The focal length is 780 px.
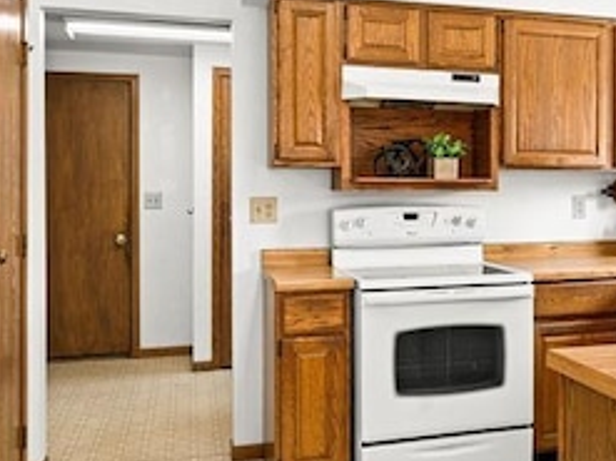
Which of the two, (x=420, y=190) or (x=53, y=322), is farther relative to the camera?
(x=53, y=322)

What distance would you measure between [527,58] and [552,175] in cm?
68

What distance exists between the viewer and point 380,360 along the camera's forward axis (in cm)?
317

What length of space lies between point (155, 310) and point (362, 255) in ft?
9.01

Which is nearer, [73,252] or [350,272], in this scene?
[350,272]

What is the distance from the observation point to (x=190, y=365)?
577 cm

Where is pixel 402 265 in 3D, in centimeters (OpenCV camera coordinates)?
(47, 16, 373)

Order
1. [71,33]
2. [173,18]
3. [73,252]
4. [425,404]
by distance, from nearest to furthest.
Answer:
1. [425,404]
2. [173,18]
3. [71,33]
4. [73,252]

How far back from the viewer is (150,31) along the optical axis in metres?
4.90

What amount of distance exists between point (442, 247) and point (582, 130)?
0.90m

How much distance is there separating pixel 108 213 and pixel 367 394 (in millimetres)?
3342

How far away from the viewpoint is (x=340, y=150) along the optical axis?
3495mm

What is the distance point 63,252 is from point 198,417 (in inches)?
79.3

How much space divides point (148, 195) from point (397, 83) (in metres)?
2.98

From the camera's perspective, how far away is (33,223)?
3711 mm

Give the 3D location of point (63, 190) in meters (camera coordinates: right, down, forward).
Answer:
(-1.68, -0.30, 5.92)

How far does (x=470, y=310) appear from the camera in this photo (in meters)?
3.20

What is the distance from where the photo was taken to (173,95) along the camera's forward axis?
5.93 m

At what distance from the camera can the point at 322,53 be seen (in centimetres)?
345

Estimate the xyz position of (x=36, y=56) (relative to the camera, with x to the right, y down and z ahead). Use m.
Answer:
(-1.18, -0.79, 3.71)

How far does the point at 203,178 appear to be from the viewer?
5508 millimetres

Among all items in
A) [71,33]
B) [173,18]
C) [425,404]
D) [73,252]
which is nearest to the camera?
[425,404]

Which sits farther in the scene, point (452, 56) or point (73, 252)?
point (73, 252)
